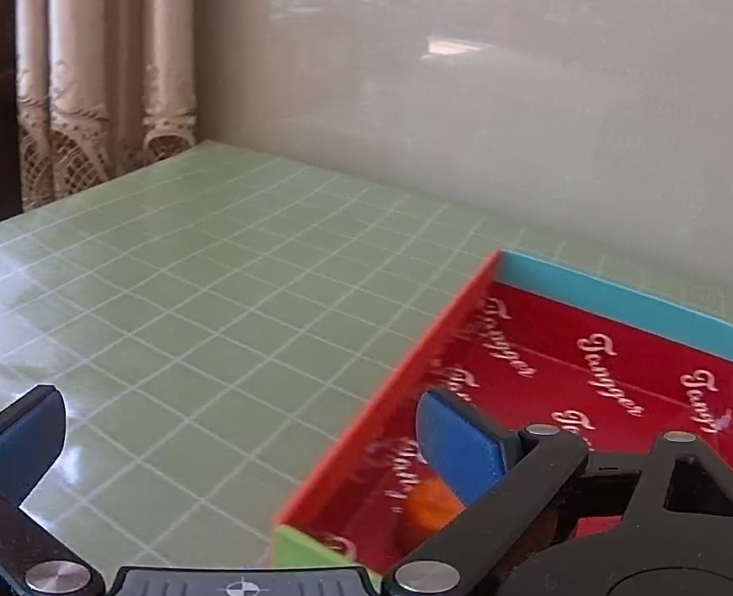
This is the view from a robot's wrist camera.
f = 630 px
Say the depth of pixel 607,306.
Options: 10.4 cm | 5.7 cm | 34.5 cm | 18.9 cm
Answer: 34.5 cm
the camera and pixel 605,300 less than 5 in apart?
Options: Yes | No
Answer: No
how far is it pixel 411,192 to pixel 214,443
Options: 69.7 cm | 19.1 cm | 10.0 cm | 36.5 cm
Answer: 36.5 cm
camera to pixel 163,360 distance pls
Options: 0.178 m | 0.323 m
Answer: 0.323 m
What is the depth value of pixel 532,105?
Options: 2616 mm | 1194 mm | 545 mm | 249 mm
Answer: 545 mm
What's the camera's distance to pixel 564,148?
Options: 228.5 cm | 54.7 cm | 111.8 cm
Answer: 54.7 cm
